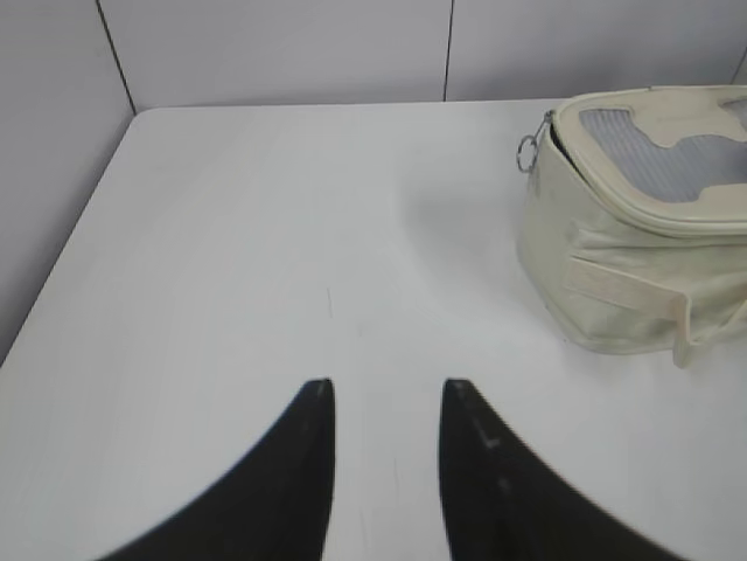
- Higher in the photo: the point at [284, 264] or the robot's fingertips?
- the point at [284, 264]
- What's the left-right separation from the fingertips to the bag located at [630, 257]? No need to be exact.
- right 17 cm
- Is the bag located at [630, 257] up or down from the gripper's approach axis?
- down
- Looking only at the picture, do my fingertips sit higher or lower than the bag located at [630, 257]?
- lower
